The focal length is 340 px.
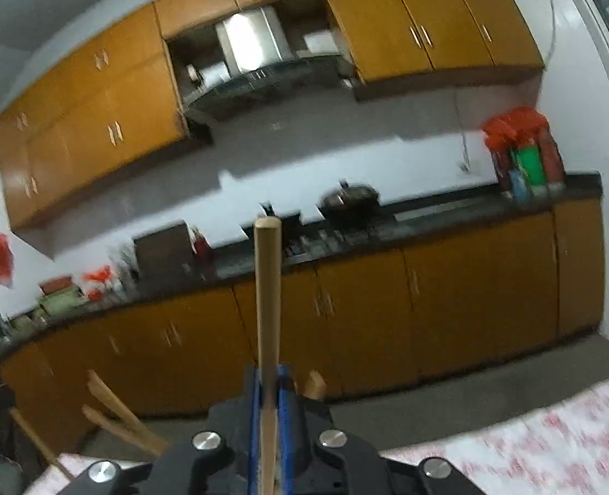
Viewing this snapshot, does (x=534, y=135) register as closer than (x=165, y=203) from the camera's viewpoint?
Yes

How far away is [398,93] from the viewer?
1793 mm

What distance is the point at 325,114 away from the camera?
1893mm

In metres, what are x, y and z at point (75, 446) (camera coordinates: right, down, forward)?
(-1.318, 1.128, 1.361)

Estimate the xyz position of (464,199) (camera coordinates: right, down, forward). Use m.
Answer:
(0.961, -0.309, 1.857)

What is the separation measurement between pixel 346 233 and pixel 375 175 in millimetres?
507

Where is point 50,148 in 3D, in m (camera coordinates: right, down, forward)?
(-1.622, -0.723, 1.688)

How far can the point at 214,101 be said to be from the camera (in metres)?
1.56

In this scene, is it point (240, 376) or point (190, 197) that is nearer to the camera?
point (240, 376)

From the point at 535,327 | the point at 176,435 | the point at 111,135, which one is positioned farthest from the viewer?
the point at 111,135

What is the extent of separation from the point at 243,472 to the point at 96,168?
81.88 inches

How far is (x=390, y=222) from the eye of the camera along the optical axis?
5.637 feet

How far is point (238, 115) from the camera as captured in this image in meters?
1.92

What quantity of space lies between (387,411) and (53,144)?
250.6 cm

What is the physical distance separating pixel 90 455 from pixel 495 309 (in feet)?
7.53

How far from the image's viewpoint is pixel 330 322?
4.814 ft

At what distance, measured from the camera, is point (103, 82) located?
5.220ft

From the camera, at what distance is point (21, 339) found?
4.240 ft

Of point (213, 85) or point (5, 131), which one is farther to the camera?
point (5, 131)

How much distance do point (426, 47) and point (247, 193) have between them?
133.5cm

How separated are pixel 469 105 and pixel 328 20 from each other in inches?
38.27

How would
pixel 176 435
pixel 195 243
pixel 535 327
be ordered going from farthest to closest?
pixel 195 243
pixel 176 435
pixel 535 327

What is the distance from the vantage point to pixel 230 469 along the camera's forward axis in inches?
2.50
